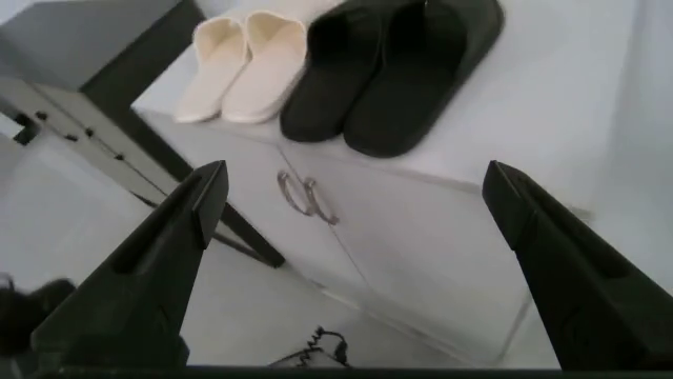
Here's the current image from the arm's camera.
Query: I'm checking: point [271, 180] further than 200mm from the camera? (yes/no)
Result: yes
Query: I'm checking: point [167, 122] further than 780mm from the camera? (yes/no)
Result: no
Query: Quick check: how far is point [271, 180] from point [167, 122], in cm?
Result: approx 18.8cm
